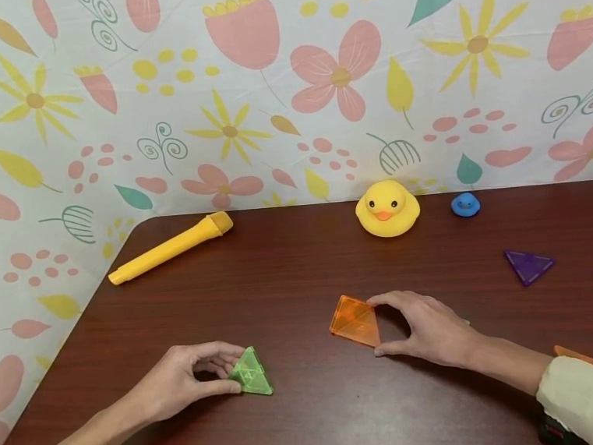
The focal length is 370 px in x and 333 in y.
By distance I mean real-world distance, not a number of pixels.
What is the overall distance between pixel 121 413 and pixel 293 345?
0.711ft

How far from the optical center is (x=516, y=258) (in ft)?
1.703

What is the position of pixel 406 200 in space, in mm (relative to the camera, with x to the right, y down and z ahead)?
(180, -39, 590)

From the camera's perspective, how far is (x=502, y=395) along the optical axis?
1.329ft

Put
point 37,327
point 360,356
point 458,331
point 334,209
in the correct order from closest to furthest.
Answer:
1. point 458,331
2. point 360,356
3. point 37,327
4. point 334,209

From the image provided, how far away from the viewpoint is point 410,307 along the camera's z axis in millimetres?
435

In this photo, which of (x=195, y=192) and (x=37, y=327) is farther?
(x=195, y=192)

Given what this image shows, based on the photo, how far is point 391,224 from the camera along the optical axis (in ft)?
1.908

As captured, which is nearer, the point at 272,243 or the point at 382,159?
the point at 382,159

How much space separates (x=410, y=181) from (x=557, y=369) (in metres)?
0.415

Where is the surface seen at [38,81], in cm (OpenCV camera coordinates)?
(-36.9, -22.6, 57.9)

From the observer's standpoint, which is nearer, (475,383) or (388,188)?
(475,383)

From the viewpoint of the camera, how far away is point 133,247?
2.601 ft

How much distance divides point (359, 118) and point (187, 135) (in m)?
0.273

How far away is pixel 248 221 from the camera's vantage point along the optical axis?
760 millimetres

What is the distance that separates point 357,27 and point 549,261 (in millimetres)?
442

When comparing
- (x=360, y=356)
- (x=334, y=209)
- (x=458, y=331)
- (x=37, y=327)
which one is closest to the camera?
(x=458, y=331)

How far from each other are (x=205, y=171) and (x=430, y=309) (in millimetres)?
460

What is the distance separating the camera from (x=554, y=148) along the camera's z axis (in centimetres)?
55.3

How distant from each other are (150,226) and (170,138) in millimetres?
288

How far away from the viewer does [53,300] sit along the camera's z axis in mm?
617

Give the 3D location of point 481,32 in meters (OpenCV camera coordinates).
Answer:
(0.217, -0.248, 0.419)

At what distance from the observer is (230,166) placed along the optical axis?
0.658 meters
